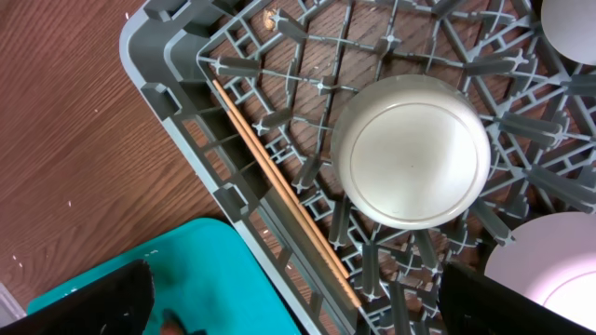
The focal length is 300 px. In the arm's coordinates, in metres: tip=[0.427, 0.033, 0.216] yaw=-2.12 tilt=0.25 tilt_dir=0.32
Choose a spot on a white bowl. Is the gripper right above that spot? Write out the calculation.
White bowl: at (411, 149)
Spot straight below the gripper: (332, 166)
Gap right in the picture: about 0.051 m
Gap up in the picture: about 0.017 m
Picture right, in the arm's axes = (cos(yaw), sin(yaw)) = (cos(-2.12), sin(-2.12)) = (-0.522, -0.853)
Picture up, in the arm's axes = (-sin(yaw), cos(yaw)) = (0.853, -0.522)
Move = gap right * picture right + gap up * picture up = 0.051 * (-0.522, -0.853) + 0.017 * (0.853, -0.522) = (-0.012, -0.052) m
Goal = tip + move = (0.427, 0.033) + (-0.012, -0.052) = (0.415, -0.019) m
Distance to move = sqrt((-0.012)^2 + (-0.052)^2) = 0.053 m
Lined up (within 0.02 m)? 0.053 >= 0.02, so no
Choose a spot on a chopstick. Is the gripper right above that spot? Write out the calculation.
Chopstick: at (257, 149)
Spot straight below the gripper: (332, 166)
Gap right in the picture: about -0.080 m
Gap up in the picture: about -0.004 m
Picture right, in the arm's axes = (cos(yaw), sin(yaw)) = (cos(-2.12), sin(-2.12)) = (-0.522, -0.853)
Picture up, in the arm's axes = (-sin(yaw), cos(yaw)) = (0.853, -0.522)
Move = gap right * picture right + gap up * picture up = -0.080 * (-0.522, -0.853) + (-0.004) * (0.853, -0.522) = (0.038, 0.070) m
Goal = tip + move = (0.427, 0.033) + (0.038, 0.070) = (0.465, 0.103) m
Distance to move = sqrt(0.038^2 + 0.070^2) = 0.080 m
Lined up (within 0.02 m)? 0.080 >= 0.02, so no
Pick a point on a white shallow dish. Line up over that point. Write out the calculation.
White shallow dish: at (543, 266)
Spot straight below the gripper: (332, 166)
Gap right in the picture: about 0.148 m
Gap up in the picture: about -0.063 m
Picture right, in the arm's axes = (cos(yaw), sin(yaw)) = (cos(-2.12), sin(-2.12)) = (-0.522, -0.853)
Picture up, in the arm's axes = (-sin(yaw), cos(yaw)) = (0.853, -0.522)
Move = gap right * picture right + gap up * picture up = 0.148 * (-0.522, -0.853) + (-0.063) * (0.853, -0.522) = (-0.131, -0.093) m
Goal = tip + move = (0.427, 0.033) + (-0.131, -0.093) = (0.296, -0.060) m
Distance to move = sqrt((-0.131)^2 + (-0.093)^2) = 0.161 m
Lined up already (within 0.02 m)? 0.161 >= 0.02, so no
